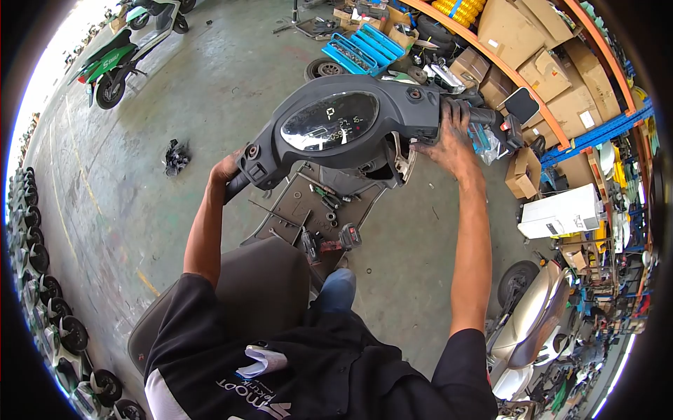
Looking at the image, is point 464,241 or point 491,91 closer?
point 464,241

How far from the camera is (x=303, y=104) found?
374 millimetres

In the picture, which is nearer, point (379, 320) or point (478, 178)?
point (478, 178)

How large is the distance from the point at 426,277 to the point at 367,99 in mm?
1545

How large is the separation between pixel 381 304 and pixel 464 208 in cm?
132.0

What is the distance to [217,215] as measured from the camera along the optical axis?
422mm

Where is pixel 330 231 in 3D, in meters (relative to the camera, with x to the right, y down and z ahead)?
(-0.035, 0.110, 1.023)

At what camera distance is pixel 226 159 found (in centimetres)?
44.5

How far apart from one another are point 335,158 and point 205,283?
361mm

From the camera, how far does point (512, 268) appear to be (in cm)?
163.3

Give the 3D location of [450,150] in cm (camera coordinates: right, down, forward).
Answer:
(20.1, -10.2, 33.7)

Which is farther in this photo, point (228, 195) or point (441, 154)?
point (228, 195)

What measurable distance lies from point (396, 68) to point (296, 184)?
1.807 m

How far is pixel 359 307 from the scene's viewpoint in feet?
4.651

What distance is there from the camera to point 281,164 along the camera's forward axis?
1.416ft

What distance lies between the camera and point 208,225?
39.2 centimetres

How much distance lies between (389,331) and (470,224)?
4.665ft

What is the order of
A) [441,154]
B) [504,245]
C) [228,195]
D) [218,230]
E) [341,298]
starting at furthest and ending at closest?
[504,245] → [341,298] → [228,195] → [218,230] → [441,154]

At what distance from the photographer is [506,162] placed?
197.6cm

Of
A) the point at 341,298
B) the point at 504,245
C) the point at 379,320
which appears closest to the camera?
the point at 341,298

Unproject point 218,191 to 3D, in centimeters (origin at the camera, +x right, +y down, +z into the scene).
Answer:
(-27.0, -3.8, 44.0)

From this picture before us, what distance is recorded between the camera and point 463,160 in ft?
1.064

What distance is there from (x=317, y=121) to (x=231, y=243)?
1357mm
